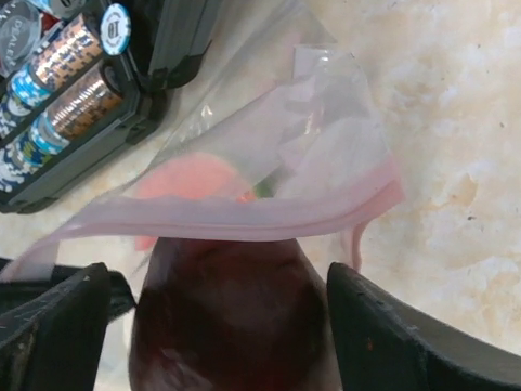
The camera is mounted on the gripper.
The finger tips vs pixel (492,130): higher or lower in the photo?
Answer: lower
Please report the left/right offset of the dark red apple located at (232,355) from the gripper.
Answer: 0.4 centimetres to the right
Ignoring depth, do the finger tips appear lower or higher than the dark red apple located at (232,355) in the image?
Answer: higher
